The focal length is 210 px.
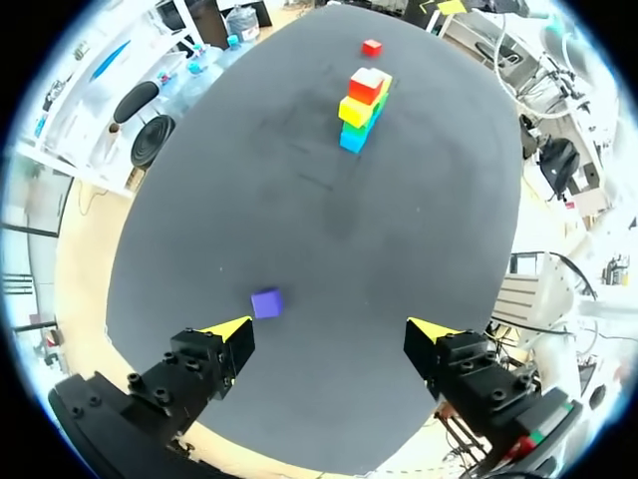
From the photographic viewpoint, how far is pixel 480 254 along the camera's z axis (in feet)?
0.925

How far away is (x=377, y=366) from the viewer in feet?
0.861

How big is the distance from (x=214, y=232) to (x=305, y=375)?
0.796ft

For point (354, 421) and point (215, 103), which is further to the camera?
point (215, 103)

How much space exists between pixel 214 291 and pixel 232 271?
0.138 feet

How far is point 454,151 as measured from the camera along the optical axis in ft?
0.969

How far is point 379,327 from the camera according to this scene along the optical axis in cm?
26.7

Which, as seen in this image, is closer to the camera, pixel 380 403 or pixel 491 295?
pixel 380 403

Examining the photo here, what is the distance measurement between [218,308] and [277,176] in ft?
0.676

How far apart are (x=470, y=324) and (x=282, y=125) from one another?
44.3 centimetres

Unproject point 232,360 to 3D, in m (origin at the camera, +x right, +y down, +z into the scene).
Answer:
(-0.044, 0.054, 0.079)

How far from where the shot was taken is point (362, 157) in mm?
286

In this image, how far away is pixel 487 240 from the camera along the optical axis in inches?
11.20

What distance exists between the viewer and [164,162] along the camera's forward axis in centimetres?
27.2

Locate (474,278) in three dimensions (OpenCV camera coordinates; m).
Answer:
(0.236, 0.057, 0.278)

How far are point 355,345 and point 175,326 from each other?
28.0 centimetres

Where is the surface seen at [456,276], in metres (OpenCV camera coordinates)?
(0.196, 0.050, 0.277)

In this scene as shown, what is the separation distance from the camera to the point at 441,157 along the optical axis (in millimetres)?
293

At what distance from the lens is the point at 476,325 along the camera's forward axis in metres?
0.271

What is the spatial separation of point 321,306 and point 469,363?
221 mm
